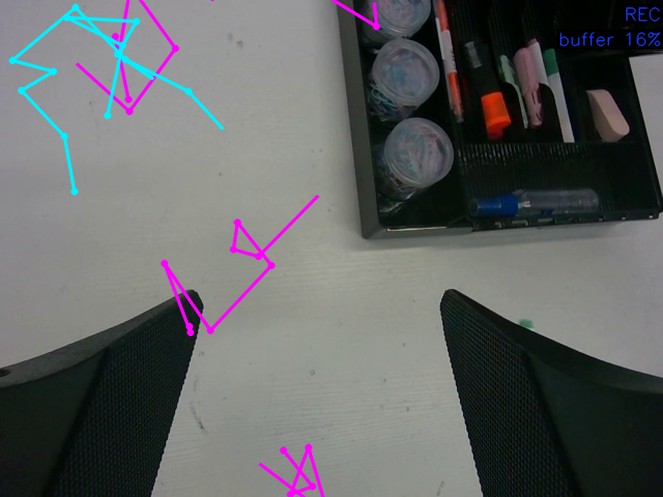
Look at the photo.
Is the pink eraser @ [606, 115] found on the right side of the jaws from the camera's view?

yep

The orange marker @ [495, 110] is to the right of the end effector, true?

yep

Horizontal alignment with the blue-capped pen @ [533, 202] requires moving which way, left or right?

right

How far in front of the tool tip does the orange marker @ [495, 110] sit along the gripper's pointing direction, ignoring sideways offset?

~27.6 cm

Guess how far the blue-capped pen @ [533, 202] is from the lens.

~38.3 cm

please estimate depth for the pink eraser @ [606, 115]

~40.8 cm

